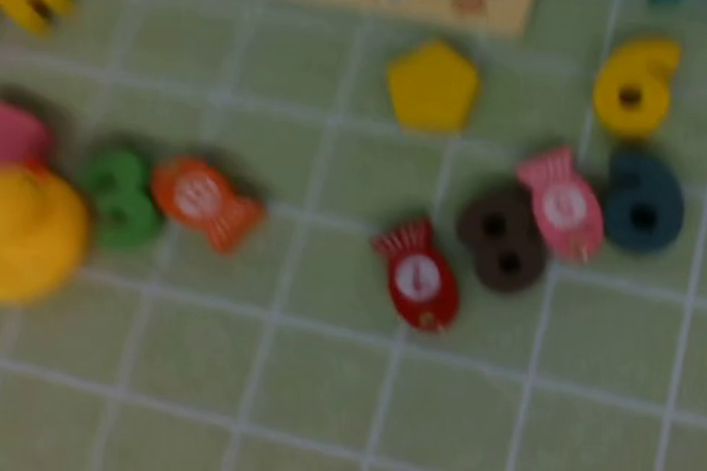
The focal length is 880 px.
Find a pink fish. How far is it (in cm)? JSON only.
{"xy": [564, 203], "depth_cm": 34.1}
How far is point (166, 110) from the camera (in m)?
0.377
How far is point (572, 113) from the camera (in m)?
0.367
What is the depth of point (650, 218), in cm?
34.1
